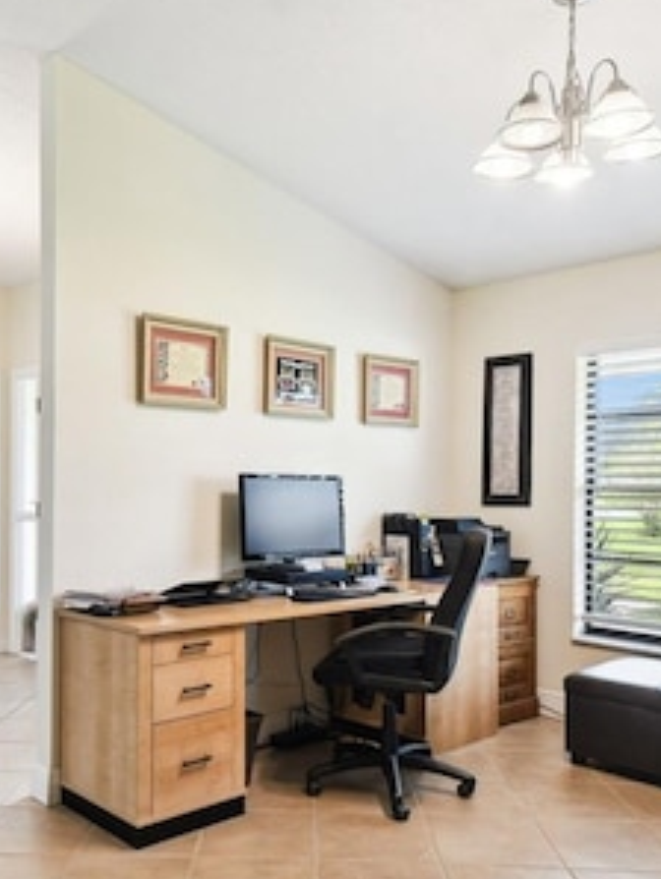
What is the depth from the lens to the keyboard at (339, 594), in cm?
336.6
